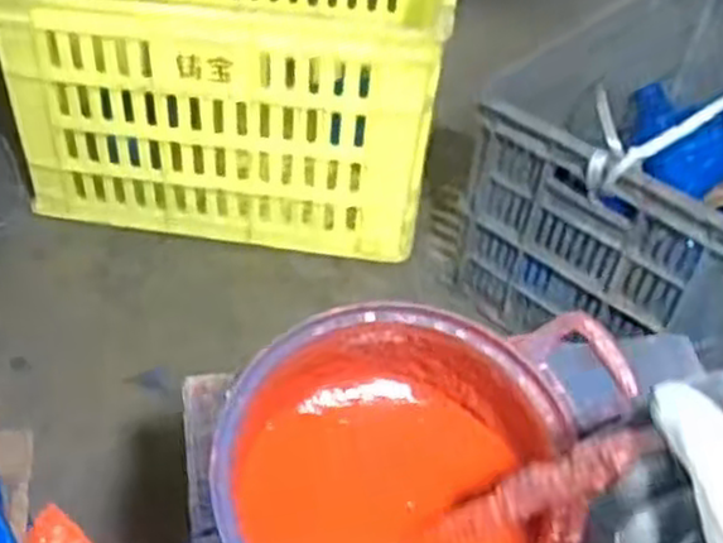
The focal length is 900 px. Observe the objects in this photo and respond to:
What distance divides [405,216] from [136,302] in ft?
1.111

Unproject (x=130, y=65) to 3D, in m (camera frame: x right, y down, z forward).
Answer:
(-0.262, -0.232, 1.025)

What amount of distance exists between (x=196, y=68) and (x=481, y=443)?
61.8 centimetres

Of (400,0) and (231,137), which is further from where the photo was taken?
(400,0)

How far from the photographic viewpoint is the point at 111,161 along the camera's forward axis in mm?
1117

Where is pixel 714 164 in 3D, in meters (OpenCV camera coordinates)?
(0.369, -0.108, 1.043)

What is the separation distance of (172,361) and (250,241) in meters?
0.238

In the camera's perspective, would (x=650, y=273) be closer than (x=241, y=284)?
Yes

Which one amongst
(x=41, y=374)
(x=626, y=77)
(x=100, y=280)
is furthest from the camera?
(x=626, y=77)

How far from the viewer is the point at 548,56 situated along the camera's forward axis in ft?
3.396

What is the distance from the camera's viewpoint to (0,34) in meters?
1.019

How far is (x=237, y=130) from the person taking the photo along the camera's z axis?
3.505 ft

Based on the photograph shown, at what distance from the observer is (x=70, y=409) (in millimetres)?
923

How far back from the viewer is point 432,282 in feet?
3.661

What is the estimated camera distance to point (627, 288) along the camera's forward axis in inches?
37.36

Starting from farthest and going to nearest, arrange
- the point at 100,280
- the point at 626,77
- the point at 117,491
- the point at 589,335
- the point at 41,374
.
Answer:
1. the point at 626,77
2. the point at 100,280
3. the point at 41,374
4. the point at 117,491
5. the point at 589,335

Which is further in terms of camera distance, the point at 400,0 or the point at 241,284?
the point at 400,0

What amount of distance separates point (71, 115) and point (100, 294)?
8.61 inches

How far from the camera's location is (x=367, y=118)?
104.4 centimetres

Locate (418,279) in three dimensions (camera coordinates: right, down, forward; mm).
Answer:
(66, 12, 1119)

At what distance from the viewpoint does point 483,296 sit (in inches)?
43.07

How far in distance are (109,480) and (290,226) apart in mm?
428
